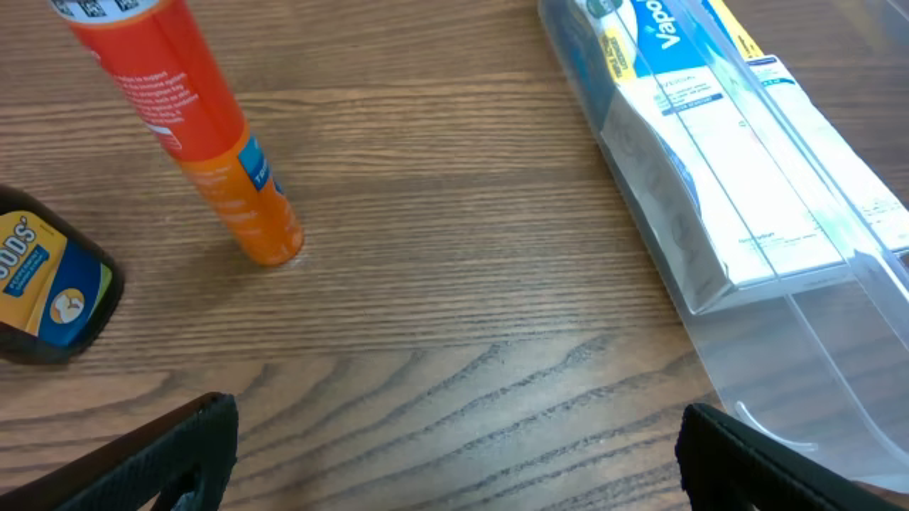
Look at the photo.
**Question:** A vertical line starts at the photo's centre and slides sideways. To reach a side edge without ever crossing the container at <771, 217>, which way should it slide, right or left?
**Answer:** left

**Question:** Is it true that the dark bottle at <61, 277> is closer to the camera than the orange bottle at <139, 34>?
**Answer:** no

